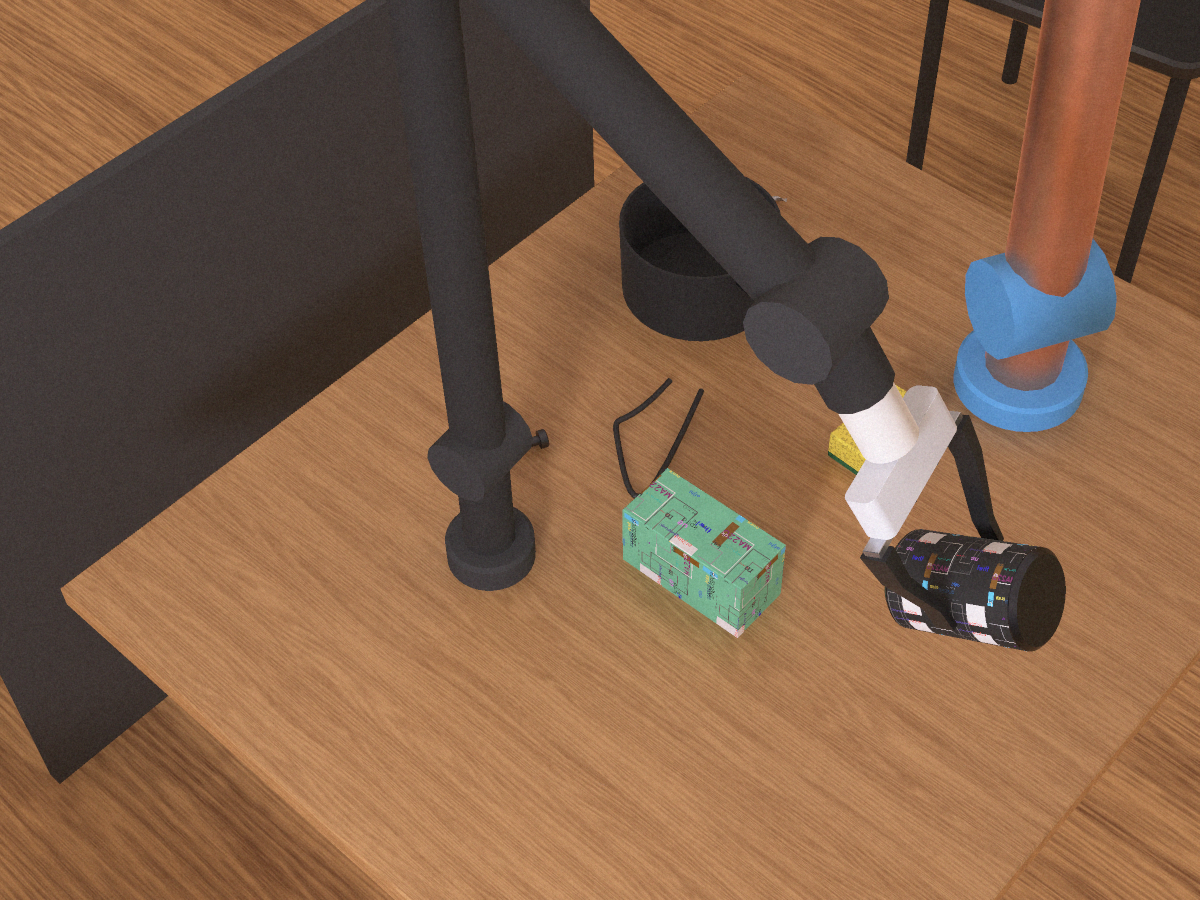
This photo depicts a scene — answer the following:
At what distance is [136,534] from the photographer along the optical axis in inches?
68.80

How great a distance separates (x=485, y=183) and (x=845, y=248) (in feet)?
4.242

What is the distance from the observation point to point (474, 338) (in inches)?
57.40

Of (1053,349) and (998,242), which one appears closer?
(1053,349)

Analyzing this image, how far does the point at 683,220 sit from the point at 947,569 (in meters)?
0.331

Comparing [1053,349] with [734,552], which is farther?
[1053,349]

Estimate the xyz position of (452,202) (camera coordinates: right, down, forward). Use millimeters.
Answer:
(-110, -185, 1345)

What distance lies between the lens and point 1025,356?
69.47 inches

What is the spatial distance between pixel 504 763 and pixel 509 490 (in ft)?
0.801

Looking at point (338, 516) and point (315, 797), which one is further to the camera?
point (338, 516)

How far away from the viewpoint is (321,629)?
5.490 feet

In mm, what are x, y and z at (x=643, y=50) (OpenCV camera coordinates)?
(80, -730, 3292)

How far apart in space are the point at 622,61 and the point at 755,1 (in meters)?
2.348

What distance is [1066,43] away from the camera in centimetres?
150.9

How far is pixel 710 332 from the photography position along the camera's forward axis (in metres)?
1.889

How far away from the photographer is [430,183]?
133.1 centimetres

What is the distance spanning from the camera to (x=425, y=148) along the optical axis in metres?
1.306

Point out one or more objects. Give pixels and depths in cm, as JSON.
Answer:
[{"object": "can", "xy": [983, 588], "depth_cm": 125.1}]
